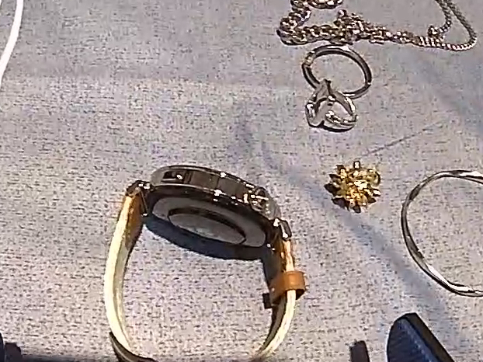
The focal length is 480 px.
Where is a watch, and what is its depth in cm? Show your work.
Position in the image: (213, 210)
Opposite edges: (110, 332), (294, 261)
Size in the image = √((294 − 110)² + (332 − 261)²) = 197 px
Real size ≈ 5.7 cm
Depth = focal length × real size / size in the image = 480 × 5.7 / 197 = 13.9 cm
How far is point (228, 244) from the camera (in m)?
0.152
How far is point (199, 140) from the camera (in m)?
0.172
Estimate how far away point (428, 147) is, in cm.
17.2
